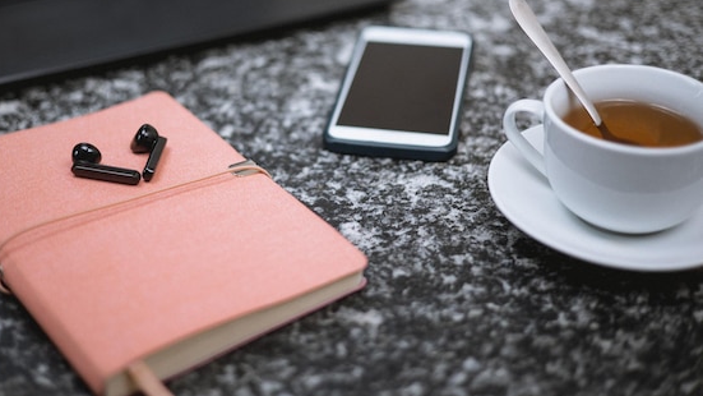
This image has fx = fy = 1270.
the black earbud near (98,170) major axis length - 3.7 cm
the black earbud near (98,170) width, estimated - 1.4 cm
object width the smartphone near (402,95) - 8.3 cm
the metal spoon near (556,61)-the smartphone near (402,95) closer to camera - the metal spoon
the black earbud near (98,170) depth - 65.1 cm
